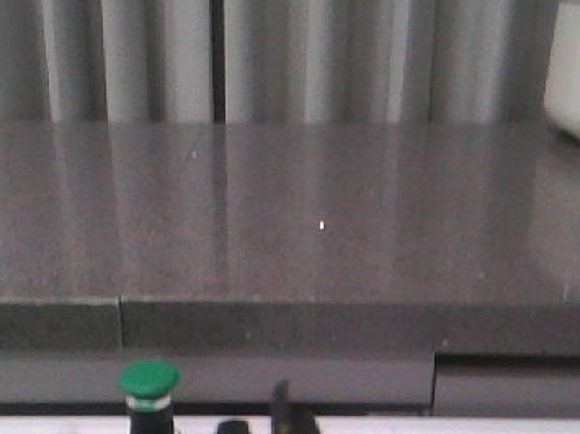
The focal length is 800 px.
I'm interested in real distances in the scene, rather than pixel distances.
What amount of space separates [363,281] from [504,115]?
0.660 metres

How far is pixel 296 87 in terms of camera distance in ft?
3.833

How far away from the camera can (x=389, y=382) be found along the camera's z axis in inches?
23.53

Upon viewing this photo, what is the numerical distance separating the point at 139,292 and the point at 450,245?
0.868ft

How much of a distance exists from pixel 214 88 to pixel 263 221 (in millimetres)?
486

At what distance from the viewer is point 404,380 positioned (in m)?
0.597

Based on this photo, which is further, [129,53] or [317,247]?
[129,53]

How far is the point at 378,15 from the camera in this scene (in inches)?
44.93

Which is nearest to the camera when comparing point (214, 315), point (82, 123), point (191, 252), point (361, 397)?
point (214, 315)

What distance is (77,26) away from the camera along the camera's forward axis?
1133 mm

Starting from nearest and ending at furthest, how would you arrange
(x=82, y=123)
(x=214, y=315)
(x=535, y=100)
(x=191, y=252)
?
(x=214, y=315)
(x=191, y=252)
(x=82, y=123)
(x=535, y=100)

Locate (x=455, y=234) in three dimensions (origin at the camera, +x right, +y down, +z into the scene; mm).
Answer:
(142, 15, 703)

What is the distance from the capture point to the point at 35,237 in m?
0.676

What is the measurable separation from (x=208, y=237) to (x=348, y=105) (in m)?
0.552

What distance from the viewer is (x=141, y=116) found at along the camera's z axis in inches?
46.16

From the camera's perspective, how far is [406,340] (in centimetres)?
57.2

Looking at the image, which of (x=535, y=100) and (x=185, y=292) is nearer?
(x=185, y=292)

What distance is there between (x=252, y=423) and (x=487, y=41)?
75.0cm

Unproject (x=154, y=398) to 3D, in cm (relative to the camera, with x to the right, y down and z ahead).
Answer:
(-8.3, 11.2, 48.7)

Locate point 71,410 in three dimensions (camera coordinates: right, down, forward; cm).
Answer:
(-16.6, 14.7, 59.9)

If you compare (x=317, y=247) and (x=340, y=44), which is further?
(x=340, y=44)

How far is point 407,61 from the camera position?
113.5 centimetres

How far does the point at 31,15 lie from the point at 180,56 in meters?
0.222
